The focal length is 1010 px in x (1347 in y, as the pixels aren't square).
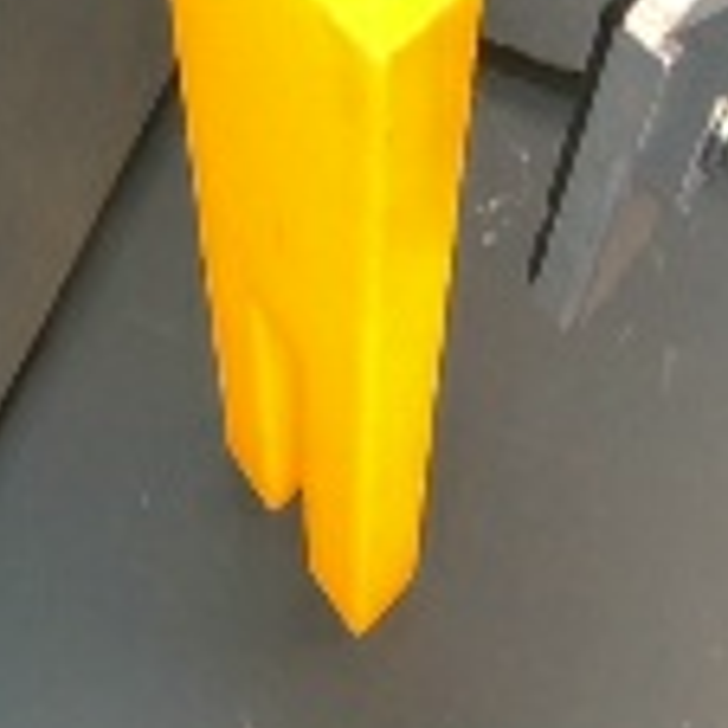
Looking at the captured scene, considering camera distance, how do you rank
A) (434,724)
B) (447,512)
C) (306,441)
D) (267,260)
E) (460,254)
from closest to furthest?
(267,260) < (306,441) < (434,724) < (447,512) < (460,254)

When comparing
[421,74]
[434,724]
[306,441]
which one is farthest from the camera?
[434,724]

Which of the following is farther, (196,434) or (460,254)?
(460,254)

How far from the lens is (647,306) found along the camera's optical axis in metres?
0.29

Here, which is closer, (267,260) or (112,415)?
(267,260)

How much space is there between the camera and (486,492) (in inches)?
10.56

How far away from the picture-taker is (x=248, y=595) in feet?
0.84

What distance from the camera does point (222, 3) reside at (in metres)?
0.15

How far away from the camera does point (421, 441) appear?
208 mm

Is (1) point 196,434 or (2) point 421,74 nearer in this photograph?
(2) point 421,74

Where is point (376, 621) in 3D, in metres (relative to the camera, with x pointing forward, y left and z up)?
(0.254, -0.003, -0.047)

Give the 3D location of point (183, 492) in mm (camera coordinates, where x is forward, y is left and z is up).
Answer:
(265, 47, -25)

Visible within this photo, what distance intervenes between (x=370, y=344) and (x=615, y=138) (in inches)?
2.37

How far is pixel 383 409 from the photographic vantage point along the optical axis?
185 millimetres

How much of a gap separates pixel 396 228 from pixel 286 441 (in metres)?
0.10

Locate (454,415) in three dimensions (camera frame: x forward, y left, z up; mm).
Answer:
(277, -24, -10)

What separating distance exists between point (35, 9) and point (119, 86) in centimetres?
3.1

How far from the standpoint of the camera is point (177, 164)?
0.31 meters

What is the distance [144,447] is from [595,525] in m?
0.12

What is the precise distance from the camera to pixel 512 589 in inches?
10.17

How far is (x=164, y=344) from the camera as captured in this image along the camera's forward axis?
283 mm

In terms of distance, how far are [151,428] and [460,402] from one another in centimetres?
8.4

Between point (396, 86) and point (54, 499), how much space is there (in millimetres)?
168
